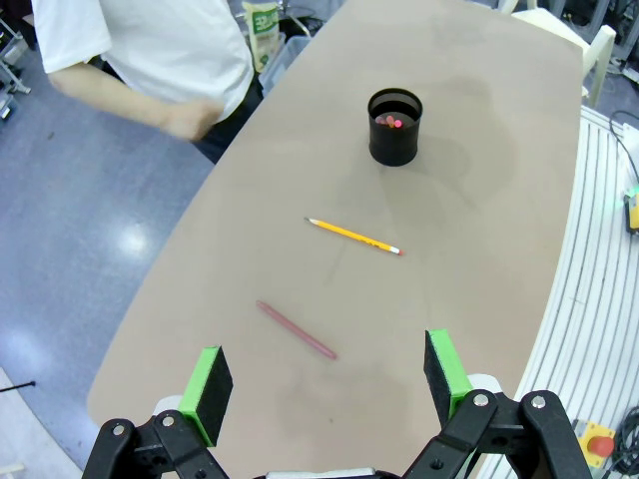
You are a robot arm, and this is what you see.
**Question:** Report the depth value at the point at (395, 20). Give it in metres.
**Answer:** 0.720

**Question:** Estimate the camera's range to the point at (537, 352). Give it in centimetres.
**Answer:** 56.4

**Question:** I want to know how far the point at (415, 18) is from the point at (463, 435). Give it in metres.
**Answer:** 0.884

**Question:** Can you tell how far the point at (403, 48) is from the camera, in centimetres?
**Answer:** 68.0

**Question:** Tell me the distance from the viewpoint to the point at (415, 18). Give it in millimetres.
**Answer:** 716

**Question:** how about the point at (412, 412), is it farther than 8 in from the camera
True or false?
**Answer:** True

